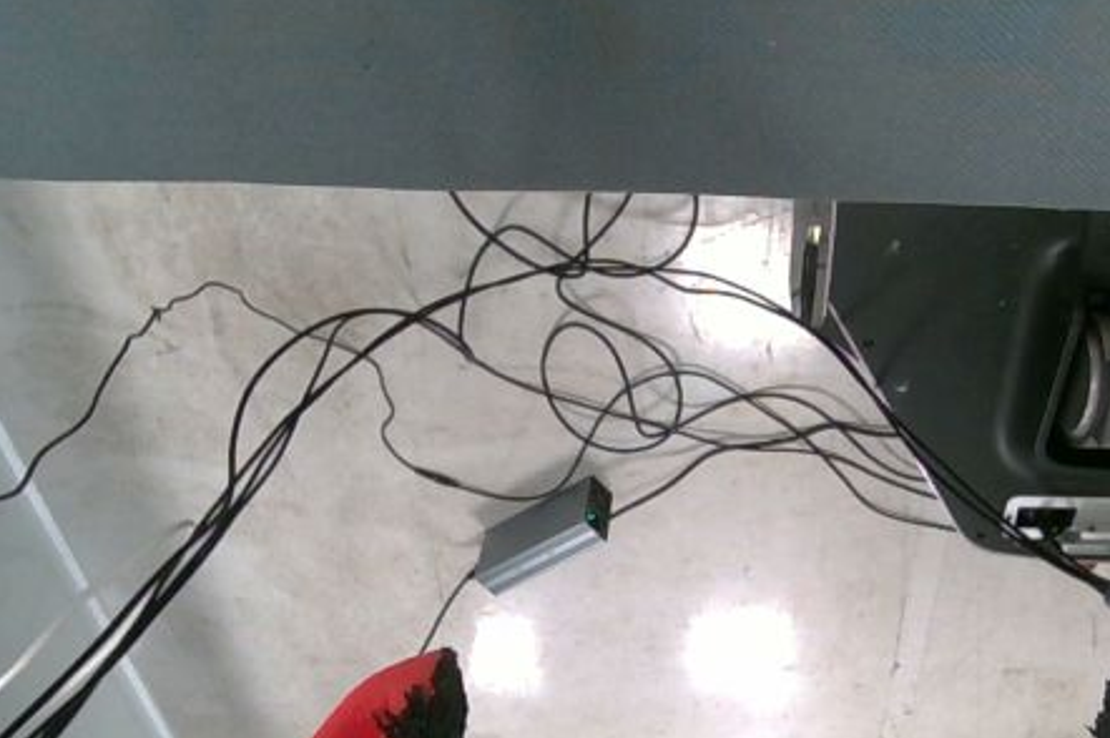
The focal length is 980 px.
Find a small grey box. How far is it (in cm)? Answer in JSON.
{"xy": [561, 525], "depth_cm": 135.6}
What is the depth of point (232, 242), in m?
1.18
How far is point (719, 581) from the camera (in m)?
1.54
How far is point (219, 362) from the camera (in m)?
1.29
